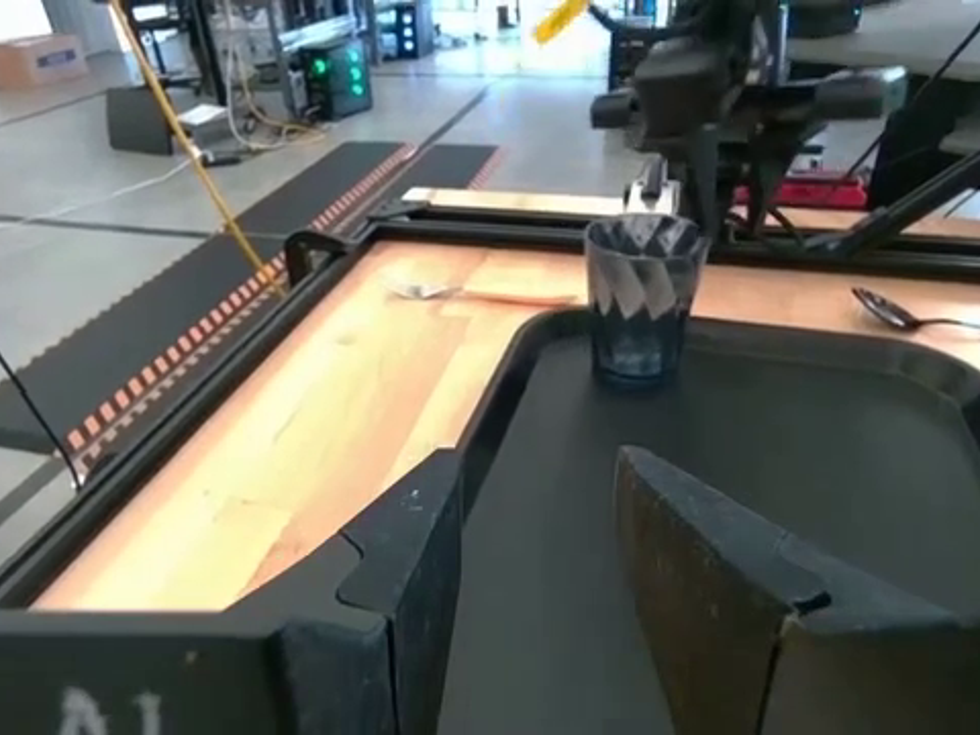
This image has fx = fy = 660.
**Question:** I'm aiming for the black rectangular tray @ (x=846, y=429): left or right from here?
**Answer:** I'd say right.

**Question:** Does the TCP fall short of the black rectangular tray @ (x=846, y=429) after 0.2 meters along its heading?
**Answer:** Yep

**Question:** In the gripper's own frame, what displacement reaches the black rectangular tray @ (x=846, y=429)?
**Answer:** Move the gripper 0.250 meters right, 0.140 meters down and 0.328 meters forward.

